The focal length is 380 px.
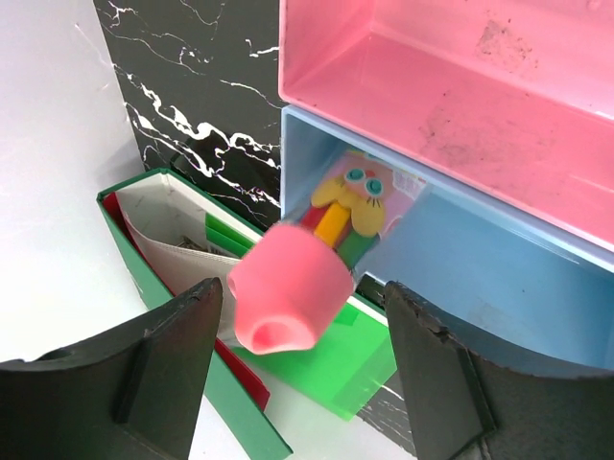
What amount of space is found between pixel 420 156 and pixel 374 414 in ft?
1.532

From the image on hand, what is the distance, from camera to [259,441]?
343 millimetres

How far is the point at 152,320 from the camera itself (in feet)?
0.306

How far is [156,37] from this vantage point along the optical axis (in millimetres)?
271

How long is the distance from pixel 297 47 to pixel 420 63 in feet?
0.201

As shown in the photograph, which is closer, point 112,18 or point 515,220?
point 515,220

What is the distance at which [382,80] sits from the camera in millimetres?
152

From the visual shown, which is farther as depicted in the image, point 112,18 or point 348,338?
point 348,338

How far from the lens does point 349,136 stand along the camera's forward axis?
0.134m

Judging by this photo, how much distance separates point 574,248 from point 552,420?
8.2 centimetres

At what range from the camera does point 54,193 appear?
339mm

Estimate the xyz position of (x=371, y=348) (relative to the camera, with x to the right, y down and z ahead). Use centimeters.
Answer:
(6.4, 11.7, 37.9)

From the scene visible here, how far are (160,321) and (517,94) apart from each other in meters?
0.158

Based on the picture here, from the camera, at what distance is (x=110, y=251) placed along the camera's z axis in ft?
1.443

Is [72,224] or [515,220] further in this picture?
[72,224]

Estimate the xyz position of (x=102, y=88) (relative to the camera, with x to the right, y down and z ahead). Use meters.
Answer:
(-0.183, -0.129, 0.329)

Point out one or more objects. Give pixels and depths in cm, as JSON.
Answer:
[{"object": "pink bin", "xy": [460, 86], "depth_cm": 15.4}, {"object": "end blue bin", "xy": [499, 269], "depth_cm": 19.0}, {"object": "pink-capped tube", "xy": [289, 300], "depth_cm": 12.4}]

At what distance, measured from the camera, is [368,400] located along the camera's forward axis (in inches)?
18.80
